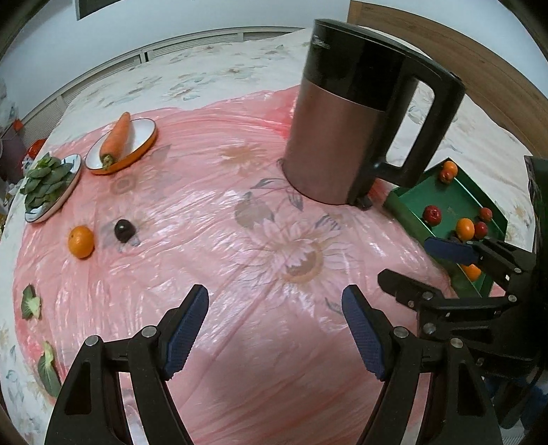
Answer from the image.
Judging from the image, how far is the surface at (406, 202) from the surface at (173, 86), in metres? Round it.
0.70 metres
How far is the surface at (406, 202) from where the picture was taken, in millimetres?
303 millimetres
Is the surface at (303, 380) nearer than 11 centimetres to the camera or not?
Nope
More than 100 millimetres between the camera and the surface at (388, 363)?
Nope
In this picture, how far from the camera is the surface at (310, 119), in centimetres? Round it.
23 centimetres
